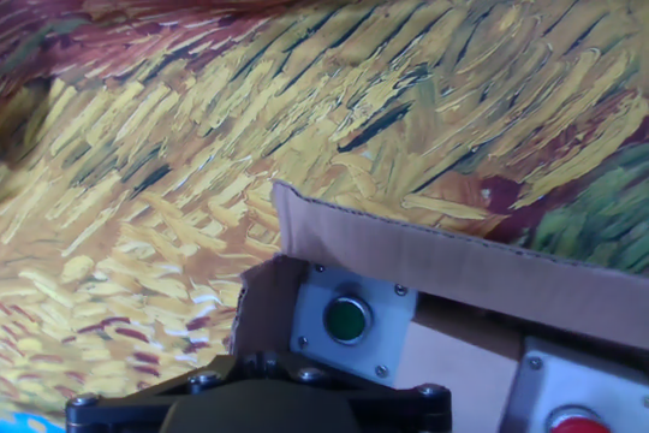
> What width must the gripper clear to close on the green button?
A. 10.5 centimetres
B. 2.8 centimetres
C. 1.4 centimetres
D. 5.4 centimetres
B.
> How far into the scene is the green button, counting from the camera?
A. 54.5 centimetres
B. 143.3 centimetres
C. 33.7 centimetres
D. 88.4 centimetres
C.
